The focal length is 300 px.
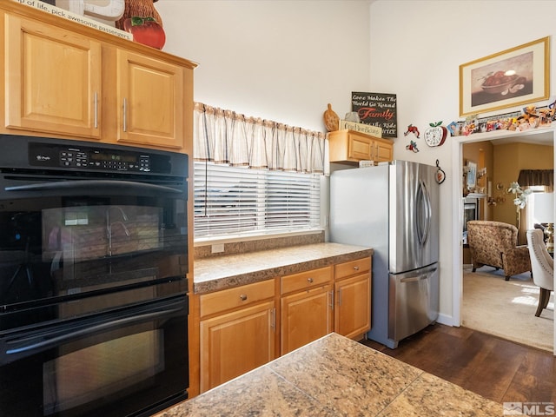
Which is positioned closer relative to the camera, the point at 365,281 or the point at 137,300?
the point at 137,300

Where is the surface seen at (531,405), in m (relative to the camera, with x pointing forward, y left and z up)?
(2.05, -1.76, -1.36)

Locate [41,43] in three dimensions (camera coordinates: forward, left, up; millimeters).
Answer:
(1281, 1026, 714)

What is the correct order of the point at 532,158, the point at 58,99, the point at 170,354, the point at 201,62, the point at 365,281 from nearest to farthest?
the point at 58,99, the point at 170,354, the point at 201,62, the point at 365,281, the point at 532,158

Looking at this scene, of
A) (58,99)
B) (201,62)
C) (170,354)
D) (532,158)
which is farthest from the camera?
(532,158)

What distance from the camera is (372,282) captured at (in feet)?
9.85

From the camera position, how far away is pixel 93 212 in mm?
1376

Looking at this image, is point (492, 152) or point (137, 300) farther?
point (492, 152)

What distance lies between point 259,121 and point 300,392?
2398mm

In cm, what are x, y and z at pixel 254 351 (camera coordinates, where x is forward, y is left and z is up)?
(201, 16, -97)

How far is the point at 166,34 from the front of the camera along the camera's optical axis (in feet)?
7.39

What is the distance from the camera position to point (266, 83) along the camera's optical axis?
2.90 metres

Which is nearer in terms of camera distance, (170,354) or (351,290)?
(170,354)

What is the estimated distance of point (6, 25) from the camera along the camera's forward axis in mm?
1202

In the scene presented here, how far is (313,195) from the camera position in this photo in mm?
3379

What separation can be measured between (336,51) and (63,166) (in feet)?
10.8

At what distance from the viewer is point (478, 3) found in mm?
3172

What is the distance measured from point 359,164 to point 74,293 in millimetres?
2938

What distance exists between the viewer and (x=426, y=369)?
2.51m

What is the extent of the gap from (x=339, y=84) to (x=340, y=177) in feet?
3.99

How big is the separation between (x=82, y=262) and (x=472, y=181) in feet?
23.6

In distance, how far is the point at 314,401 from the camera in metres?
0.67

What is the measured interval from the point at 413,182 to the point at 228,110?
6.31ft
